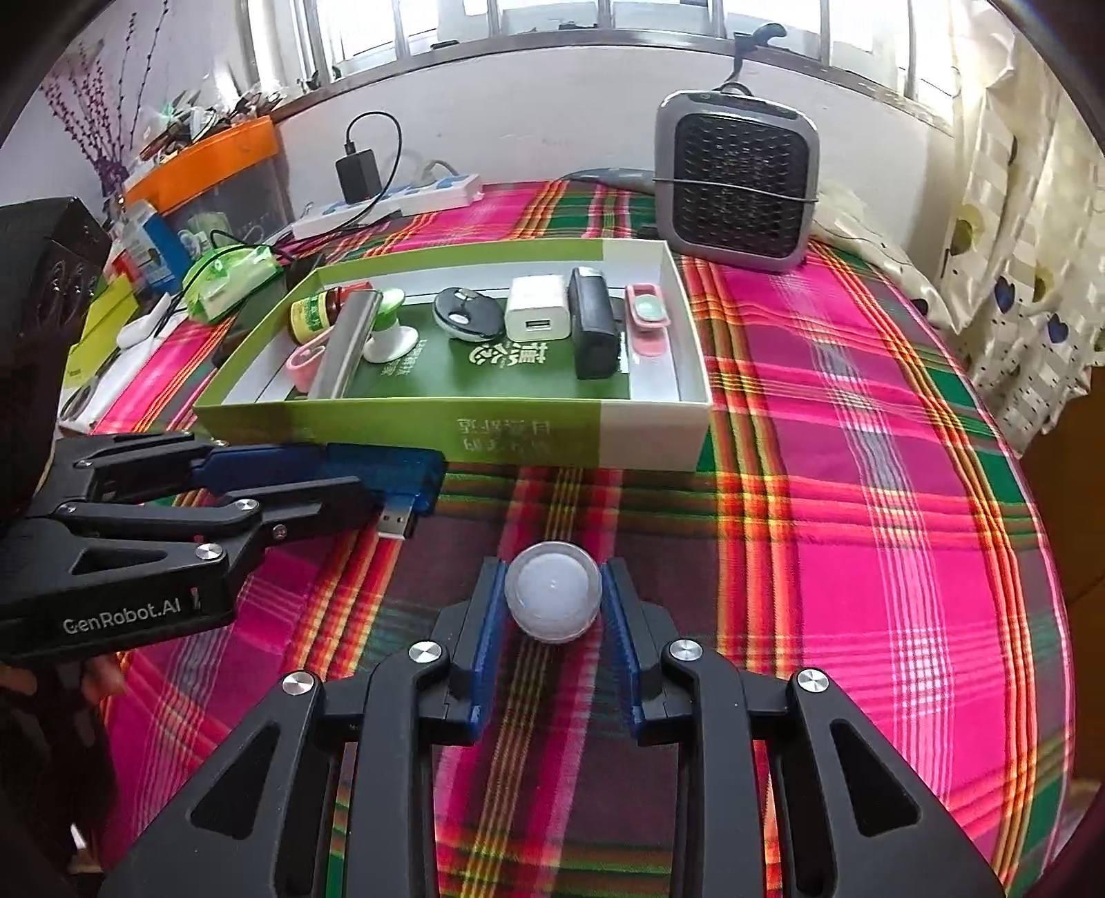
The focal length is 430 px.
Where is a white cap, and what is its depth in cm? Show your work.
Pixel: (554, 584)
Edges: (552, 541), (552, 643)
Span in pixels = 643 - 541 = 102 px
Actual span ≈ 2.9 cm
Depth = focal length * actual span / span in pixels = 430 * 2.9 / 102 = 12.2 cm
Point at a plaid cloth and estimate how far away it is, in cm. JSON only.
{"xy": [857, 525], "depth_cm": 13.3}
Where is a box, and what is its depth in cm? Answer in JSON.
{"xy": [247, 413], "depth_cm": 15.4}
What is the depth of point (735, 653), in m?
0.11
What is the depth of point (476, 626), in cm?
8.7
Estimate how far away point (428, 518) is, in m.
0.15
